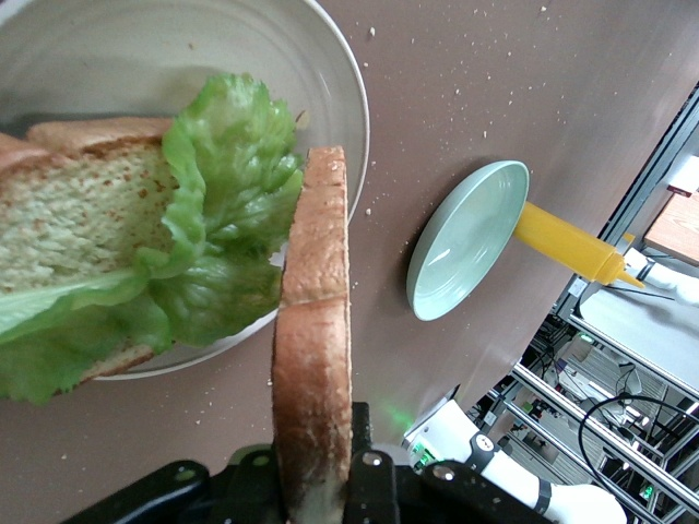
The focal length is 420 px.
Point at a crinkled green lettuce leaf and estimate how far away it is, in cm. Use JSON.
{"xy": [194, 294], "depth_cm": 18.7}
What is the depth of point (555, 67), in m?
0.440
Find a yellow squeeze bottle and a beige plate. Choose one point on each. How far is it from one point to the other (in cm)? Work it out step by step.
Yellow squeeze bottle: pixel (554, 237), depth ≈ 53.0 cm
Beige plate: pixel (79, 59), depth ≈ 15.0 cm
Offset across the image ≈ 35.3 cm
Depth offset = 53.0 − 15.0 = 38.0 cm
Straight-line distance = √(offset across the image² + depth offset²) = √(35.3² + 38.0²) = 51.9 cm
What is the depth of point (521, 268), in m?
0.818
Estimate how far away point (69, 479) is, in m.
0.265
